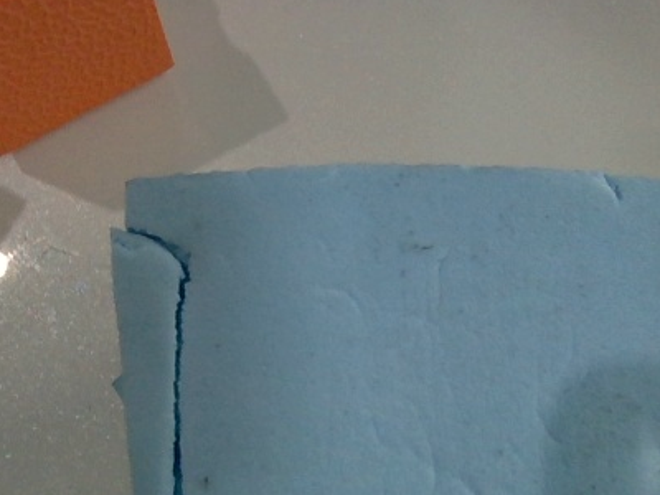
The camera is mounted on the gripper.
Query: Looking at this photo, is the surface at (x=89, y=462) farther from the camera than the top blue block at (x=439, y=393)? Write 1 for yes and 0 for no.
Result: 1
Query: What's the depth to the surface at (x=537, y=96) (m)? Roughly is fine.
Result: It's 0.21 m away.
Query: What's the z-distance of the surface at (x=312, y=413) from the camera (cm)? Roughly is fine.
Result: Depth: 6 cm.
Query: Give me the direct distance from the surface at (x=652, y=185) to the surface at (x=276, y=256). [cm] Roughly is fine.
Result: My estimate is 4 cm.
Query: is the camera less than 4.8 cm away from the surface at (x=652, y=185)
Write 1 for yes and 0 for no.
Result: 0
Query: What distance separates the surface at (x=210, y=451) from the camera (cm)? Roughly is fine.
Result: 6 cm from the camera.
